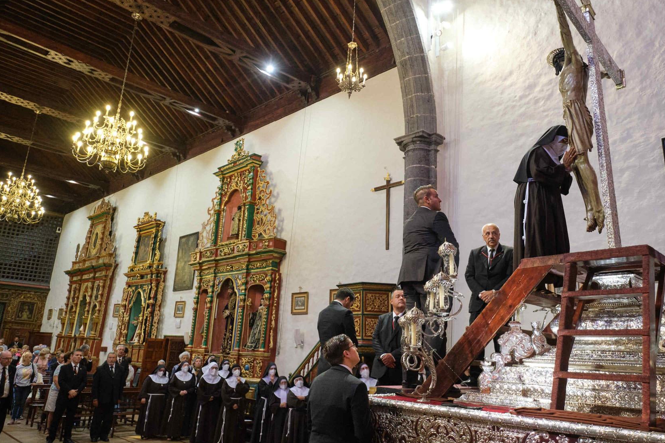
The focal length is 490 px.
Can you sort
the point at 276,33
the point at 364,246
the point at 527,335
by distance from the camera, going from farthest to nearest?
the point at 276,33
the point at 364,246
the point at 527,335

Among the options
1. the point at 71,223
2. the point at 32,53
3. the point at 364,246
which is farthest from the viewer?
the point at 71,223

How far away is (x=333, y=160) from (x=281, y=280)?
9.39 ft

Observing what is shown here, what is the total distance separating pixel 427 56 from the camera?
27.0 ft

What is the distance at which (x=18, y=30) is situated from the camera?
9.61 meters

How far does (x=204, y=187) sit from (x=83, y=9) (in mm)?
5283

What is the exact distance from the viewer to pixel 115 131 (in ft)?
28.2

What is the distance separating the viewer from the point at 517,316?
9.23ft

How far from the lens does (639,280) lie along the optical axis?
8.51ft

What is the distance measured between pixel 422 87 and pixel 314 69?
3.95 meters

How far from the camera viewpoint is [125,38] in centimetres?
1291

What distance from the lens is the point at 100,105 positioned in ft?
48.7

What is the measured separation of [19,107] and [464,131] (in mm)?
15748

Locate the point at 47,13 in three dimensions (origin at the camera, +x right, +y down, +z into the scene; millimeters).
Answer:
(-7057, -5150, 11864)

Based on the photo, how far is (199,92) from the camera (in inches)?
518

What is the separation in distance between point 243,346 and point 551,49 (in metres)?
8.09

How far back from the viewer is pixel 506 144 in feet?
23.4

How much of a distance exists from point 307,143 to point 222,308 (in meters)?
4.52

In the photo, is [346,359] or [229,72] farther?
[229,72]

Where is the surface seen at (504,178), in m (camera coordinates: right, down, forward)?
(2.46, -0.62, 7.06)

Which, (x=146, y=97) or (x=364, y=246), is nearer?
(x=364, y=246)

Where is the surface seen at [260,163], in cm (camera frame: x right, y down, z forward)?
(-179, -143, 1197)

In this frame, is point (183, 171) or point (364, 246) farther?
point (183, 171)
